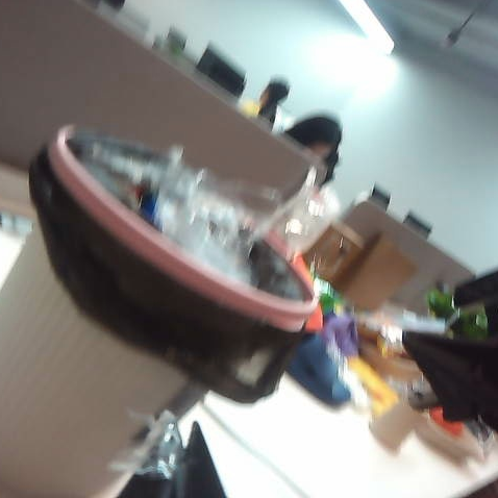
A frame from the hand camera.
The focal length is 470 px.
Measured from the fingertips, the can @ (43, 353) is 27.5 centimetres away.
